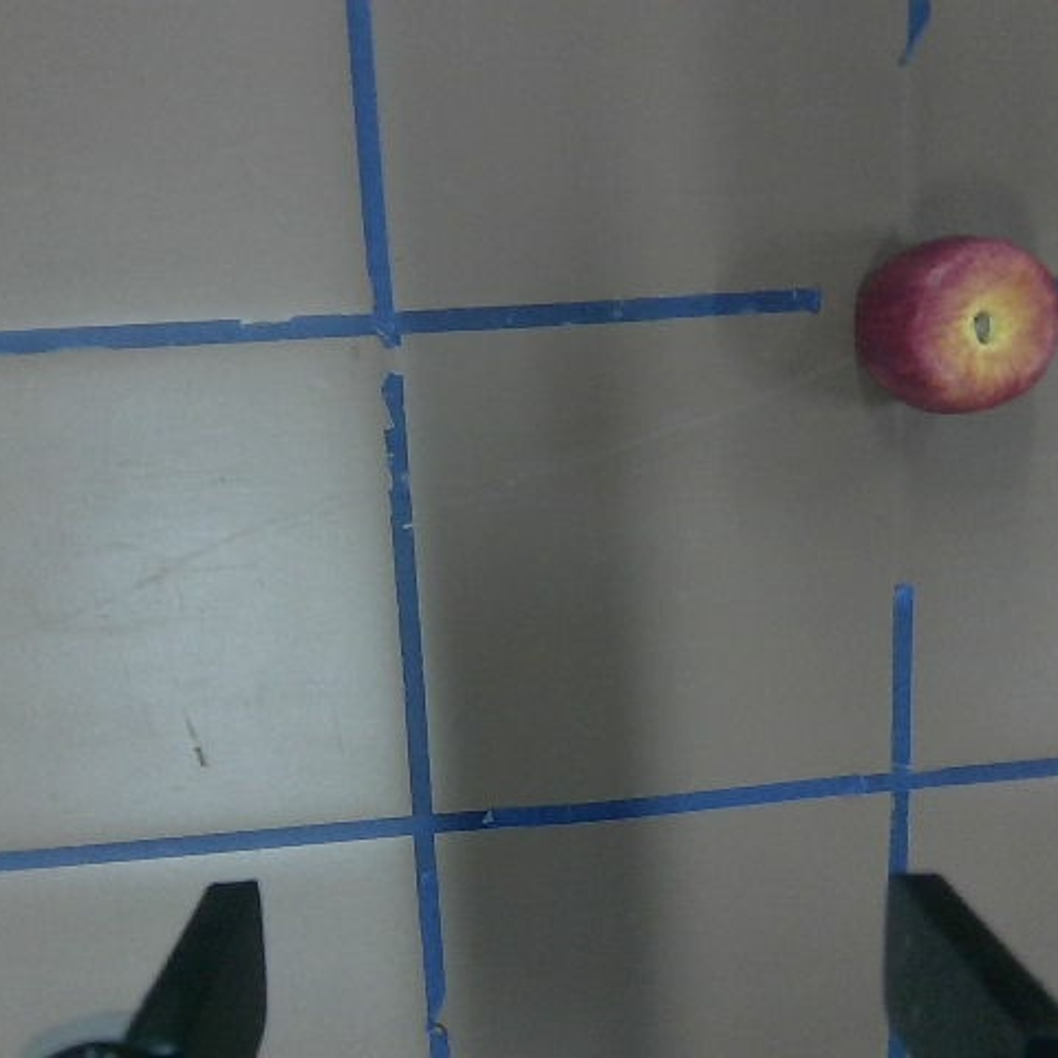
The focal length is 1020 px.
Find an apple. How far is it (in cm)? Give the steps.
Location: (959, 309)
Endpoints: (958, 236), (958, 411)
Span in the image = 411 − 236 = 175 px
Physical span ≈ 7.1 cm
Depth = focal length × physical span / span in the image = 1020 × 7.1 / 175 = 41.4 cm
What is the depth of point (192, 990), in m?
0.117
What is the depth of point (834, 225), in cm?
46.1
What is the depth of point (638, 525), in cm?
47.8
